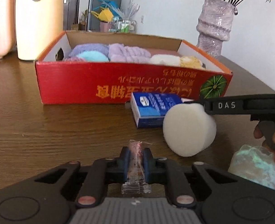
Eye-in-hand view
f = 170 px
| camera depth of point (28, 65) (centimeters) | 33.9 |
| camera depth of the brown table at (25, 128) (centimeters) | 18.8 |
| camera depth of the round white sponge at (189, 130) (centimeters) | 17.2 |
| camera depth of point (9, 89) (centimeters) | 25.0 |
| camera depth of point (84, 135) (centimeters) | 19.9 |
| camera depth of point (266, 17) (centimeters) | 45.9 |
